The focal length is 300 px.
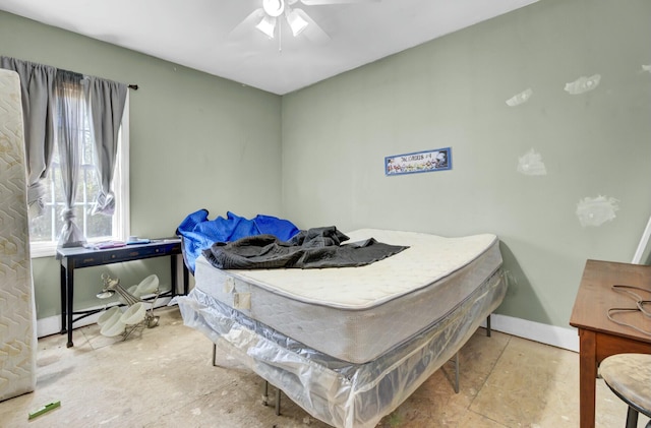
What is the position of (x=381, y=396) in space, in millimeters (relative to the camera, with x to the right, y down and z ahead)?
(219, 711, 1177)

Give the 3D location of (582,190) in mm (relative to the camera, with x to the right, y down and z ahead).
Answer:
(1850, -169, 2182)

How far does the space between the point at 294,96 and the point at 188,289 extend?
110 inches

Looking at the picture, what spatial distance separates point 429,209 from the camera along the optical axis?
2912 mm

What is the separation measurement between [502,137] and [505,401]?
192 centimetres

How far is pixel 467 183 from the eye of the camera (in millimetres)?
2686

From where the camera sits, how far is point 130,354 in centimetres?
222

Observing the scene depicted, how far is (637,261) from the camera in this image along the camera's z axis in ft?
6.41

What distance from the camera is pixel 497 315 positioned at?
2596 millimetres

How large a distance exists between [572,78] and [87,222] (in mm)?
4204

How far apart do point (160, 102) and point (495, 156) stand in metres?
3.29

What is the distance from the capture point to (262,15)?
2.24 metres

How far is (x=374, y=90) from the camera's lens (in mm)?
3273

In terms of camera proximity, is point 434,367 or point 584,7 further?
point 584,7

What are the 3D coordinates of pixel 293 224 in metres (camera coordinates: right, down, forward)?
(-0.41, 0.13, 3.89)

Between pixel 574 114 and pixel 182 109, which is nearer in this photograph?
pixel 574 114

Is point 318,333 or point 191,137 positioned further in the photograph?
point 191,137

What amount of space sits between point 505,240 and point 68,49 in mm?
4083

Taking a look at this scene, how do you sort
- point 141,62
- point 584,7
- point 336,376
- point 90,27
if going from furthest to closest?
point 141,62 → point 90,27 → point 584,7 → point 336,376

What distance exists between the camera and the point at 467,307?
182 centimetres

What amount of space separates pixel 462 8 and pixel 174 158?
303 cm

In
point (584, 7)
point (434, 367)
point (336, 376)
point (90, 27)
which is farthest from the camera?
point (90, 27)

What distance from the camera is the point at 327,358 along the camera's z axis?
3.92 ft
